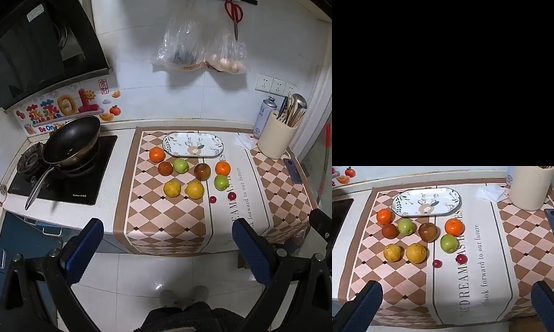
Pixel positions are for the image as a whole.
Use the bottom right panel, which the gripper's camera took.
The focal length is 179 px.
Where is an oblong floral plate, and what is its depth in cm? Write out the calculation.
Location: (427, 202)
Edges: (391, 204), (461, 200)
Apparent span = √((461 − 391)² + (204 − 200)²) = 70 px
Physical span ≈ 29.0 cm
Distance = focal length × physical span ÷ apparent span = 179 × 29.0 ÷ 70 = 74.2 cm
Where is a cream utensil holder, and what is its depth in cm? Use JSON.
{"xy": [531, 185], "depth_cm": 59.3}
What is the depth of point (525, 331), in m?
0.928
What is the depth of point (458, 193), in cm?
72.1
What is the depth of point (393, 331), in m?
1.082
